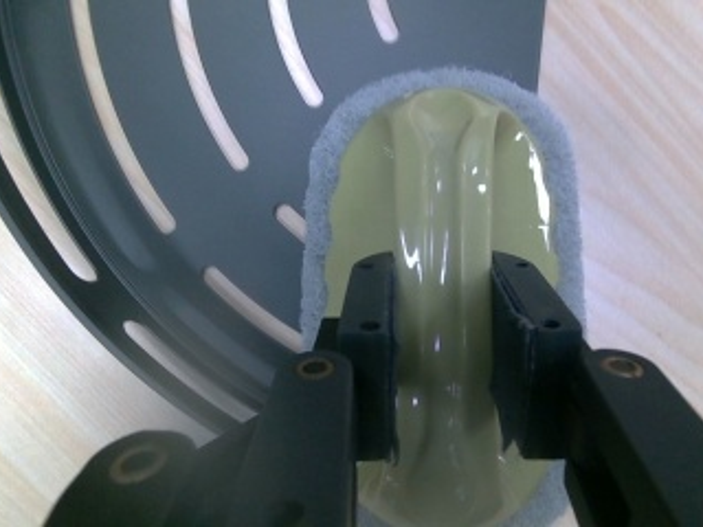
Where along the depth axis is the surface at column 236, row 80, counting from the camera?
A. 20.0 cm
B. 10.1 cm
A
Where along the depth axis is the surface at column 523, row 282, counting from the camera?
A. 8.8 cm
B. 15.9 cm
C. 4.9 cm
A
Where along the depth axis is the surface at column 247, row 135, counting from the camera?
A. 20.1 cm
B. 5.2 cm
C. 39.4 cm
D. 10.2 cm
A
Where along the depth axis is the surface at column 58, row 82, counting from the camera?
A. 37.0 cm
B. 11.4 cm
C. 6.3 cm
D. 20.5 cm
D
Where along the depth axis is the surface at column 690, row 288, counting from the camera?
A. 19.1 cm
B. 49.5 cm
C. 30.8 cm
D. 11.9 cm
A
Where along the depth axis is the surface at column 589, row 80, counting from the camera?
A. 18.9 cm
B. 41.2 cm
A
